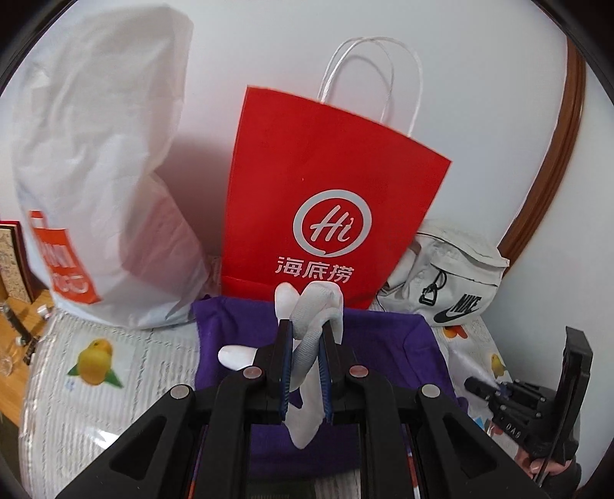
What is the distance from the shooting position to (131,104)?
0.301 feet

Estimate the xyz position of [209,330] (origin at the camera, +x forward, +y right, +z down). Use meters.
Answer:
(0.245, -0.105, 0.072)

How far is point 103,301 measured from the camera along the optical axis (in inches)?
6.48

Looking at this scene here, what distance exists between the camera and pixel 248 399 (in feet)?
0.221

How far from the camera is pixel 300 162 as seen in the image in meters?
0.199

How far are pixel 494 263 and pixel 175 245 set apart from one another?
0.546 meters

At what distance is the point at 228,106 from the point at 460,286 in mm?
455

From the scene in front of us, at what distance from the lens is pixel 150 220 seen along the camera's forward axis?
164 mm

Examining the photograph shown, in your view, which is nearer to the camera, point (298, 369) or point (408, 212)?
point (298, 369)

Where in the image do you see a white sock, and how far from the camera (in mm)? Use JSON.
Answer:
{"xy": [315, 307], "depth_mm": 129}

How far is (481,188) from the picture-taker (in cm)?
38.7

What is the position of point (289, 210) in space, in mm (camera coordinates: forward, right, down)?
(230, -14, -56)

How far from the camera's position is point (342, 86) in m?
0.246

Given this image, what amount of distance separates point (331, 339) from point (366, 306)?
0.266 m

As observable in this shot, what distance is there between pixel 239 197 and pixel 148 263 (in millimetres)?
107

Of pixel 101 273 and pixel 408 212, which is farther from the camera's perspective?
pixel 408 212

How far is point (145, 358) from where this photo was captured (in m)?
0.217

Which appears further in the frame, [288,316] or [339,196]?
[339,196]

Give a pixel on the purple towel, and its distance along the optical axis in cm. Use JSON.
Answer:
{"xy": [384, 346], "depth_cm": 33.9}

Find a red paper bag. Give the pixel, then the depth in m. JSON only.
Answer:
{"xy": [330, 200], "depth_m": 0.226}

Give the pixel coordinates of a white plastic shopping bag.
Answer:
(100, 161)
